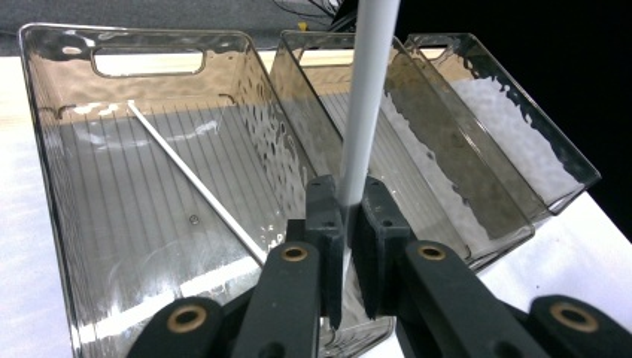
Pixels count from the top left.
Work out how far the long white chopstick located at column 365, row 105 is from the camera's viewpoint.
7.3 centimetres
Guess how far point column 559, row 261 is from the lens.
40.6 centimetres
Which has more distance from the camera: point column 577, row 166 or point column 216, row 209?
point column 577, row 166
